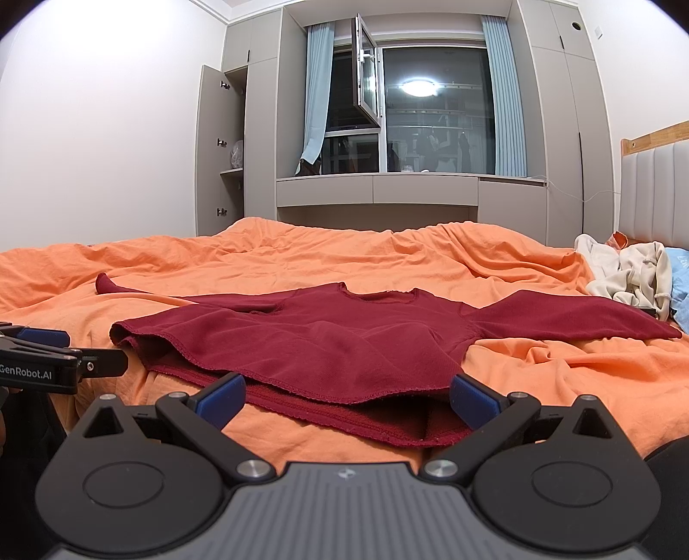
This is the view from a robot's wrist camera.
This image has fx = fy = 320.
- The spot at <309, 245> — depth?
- Roughly 1344 millimetres.
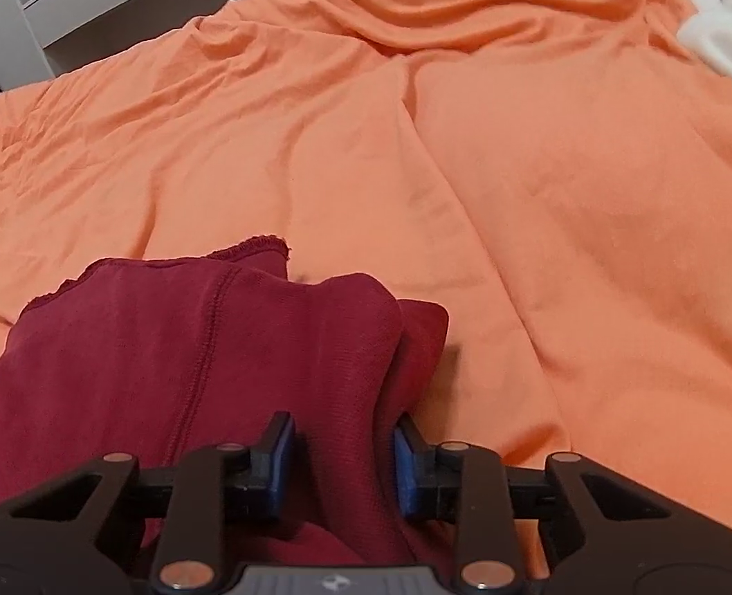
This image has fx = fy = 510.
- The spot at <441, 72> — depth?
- Roughly 428 millimetres.
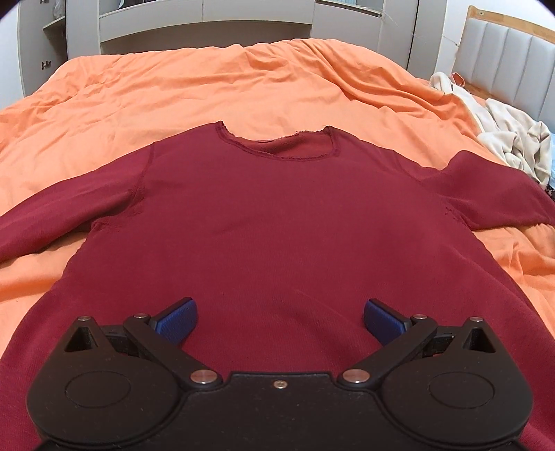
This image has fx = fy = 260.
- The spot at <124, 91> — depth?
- Roughly 601 millimetres.
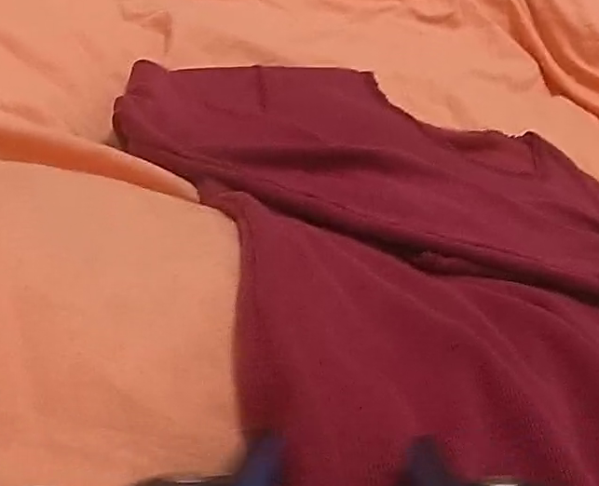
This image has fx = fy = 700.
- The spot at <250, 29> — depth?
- Roughly 671 millimetres.
